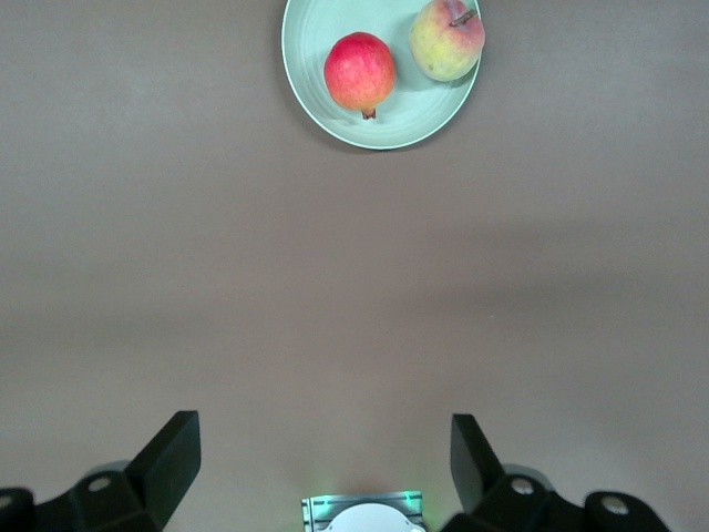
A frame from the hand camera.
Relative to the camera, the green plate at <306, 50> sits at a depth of 49 cm.
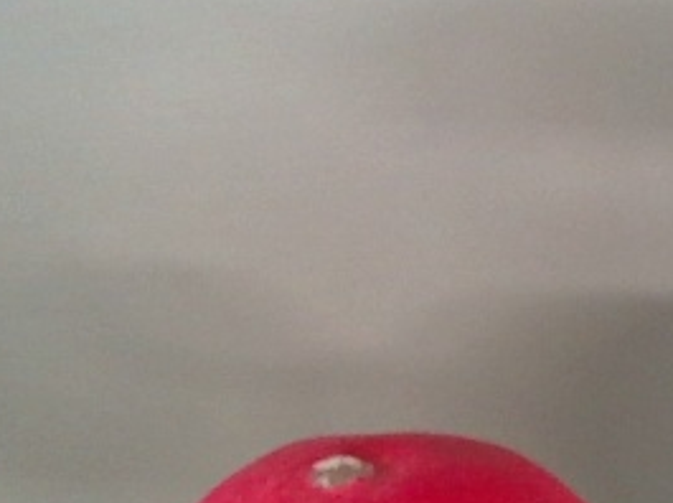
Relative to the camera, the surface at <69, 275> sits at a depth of 27 cm.
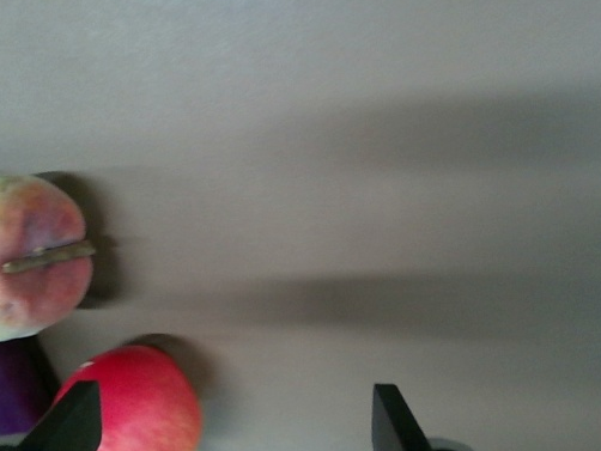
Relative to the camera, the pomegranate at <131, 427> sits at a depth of 21 cm.
